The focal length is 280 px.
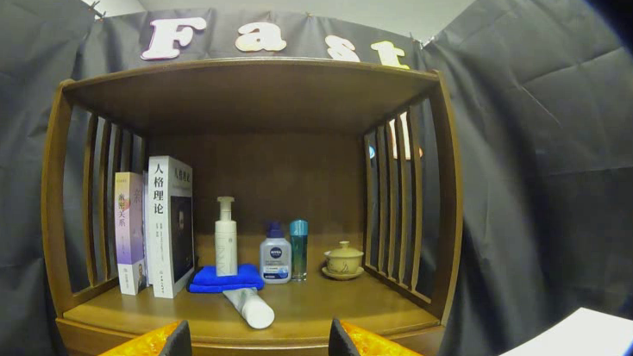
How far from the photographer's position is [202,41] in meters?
0.991

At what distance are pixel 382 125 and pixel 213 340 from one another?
0.548m

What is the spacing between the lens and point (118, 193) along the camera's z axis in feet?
1.261

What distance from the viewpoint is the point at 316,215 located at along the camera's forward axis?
65.6cm

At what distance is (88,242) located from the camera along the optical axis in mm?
336

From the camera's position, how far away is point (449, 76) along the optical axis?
125.6 centimetres

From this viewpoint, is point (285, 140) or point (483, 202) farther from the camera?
point (483, 202)

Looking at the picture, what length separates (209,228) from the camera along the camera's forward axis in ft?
1.981

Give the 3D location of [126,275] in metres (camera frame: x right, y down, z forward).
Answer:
(-0.311, 0.179, 0.362)

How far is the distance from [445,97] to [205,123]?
455mm

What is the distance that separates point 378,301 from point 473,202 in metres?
0.799

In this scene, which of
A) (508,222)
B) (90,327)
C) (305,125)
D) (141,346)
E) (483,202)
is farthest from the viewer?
(483,202)

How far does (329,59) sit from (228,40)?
2.997 feet

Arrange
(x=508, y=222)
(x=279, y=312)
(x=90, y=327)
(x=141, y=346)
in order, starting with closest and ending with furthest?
1. (x=141, y=346)
2. (x=90, y=327)
3. (x=279, y=312)
4. (x=508, y=222)

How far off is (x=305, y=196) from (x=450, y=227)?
0.382 m

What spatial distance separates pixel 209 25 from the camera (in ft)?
3.356

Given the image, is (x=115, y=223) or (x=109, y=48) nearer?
(x=115, y=223)

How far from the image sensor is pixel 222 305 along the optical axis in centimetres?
37.0

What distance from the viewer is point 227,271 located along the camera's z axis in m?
0.493

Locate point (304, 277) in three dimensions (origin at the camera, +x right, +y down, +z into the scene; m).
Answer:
(-0.019, 0.234, 0.547)

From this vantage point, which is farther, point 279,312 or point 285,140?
point 285,140

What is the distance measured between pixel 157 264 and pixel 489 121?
128.2 centimetres

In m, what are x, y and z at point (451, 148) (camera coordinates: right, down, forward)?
(0.181, -0.049, 0.346)
